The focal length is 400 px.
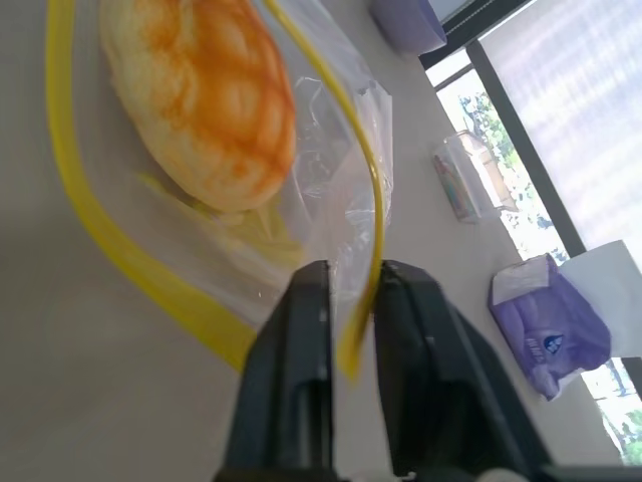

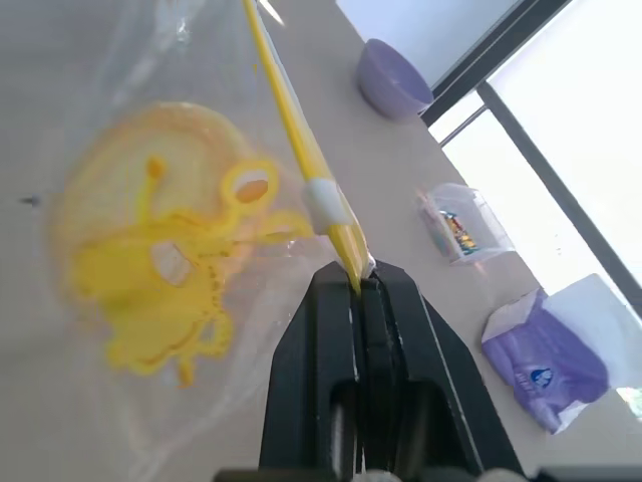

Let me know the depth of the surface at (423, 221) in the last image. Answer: About 505mm.
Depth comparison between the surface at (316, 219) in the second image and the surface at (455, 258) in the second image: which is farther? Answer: Probably the surface at (455, 258) in the second image.
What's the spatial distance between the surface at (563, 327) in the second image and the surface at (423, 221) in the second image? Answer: Somewhere around 194mm.
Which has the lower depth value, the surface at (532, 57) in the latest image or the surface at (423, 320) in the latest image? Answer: The surface at (423, 320) in the latest image.
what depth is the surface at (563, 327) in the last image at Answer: It's roughly 397mm from the lens.
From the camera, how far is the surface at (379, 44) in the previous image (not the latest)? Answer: Its depth is about 474mm.
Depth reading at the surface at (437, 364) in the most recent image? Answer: 62mm.
